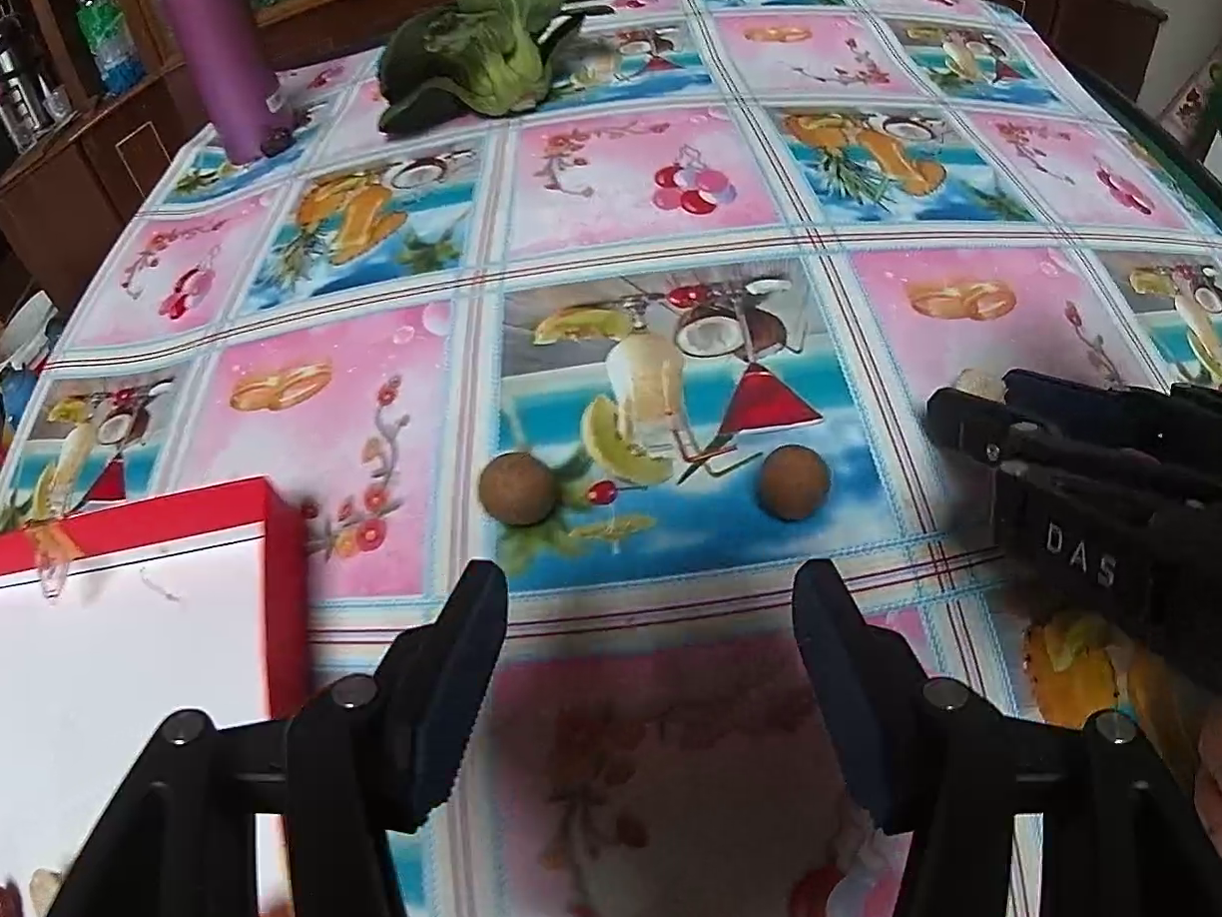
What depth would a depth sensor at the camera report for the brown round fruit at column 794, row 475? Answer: approximately 16.9 cm
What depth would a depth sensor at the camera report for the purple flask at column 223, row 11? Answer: approximately 27.8 cm
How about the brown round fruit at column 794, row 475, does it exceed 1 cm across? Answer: yes
